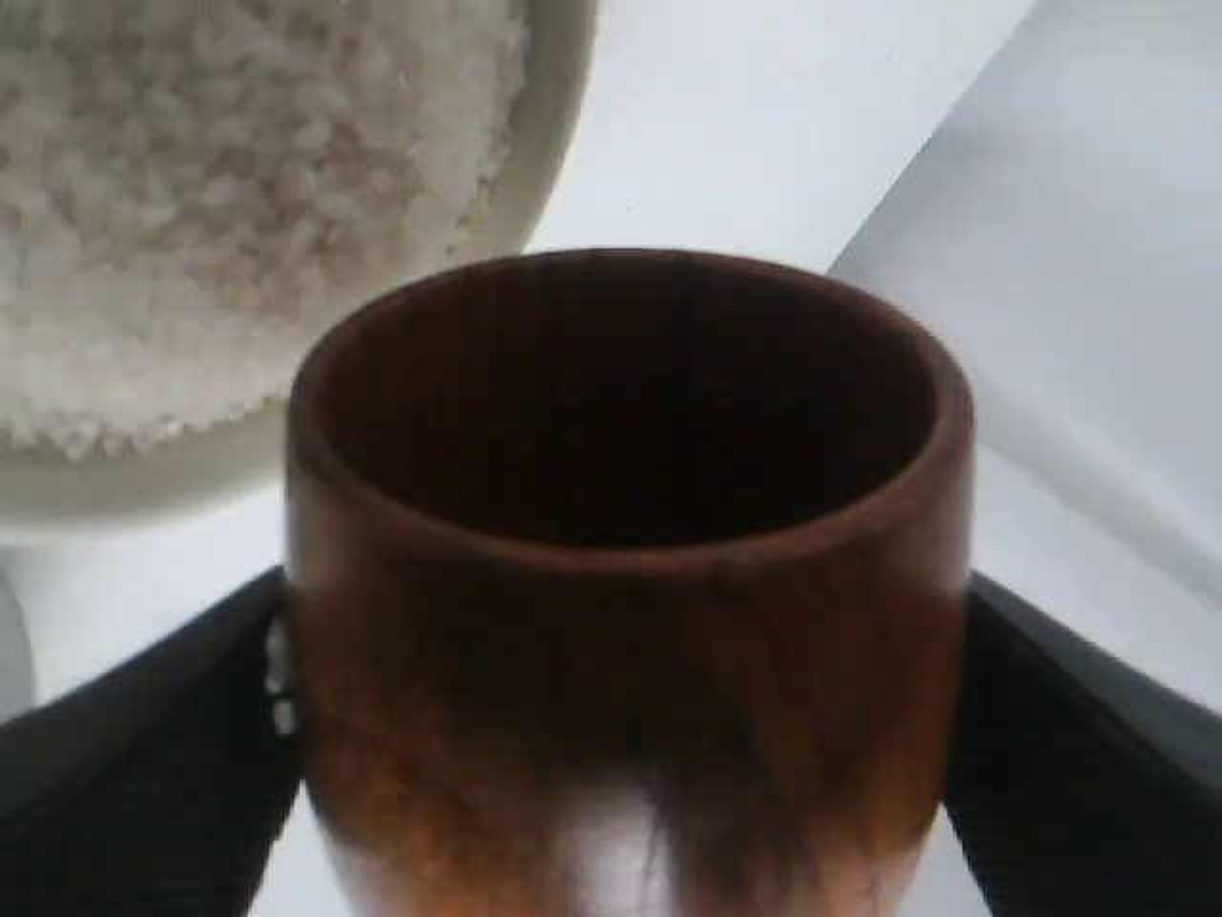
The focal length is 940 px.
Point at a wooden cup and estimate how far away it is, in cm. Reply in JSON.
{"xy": [631, 572], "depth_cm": 6.8}
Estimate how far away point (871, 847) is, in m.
0.09
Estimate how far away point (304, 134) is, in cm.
14.2
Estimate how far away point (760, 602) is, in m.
0.07
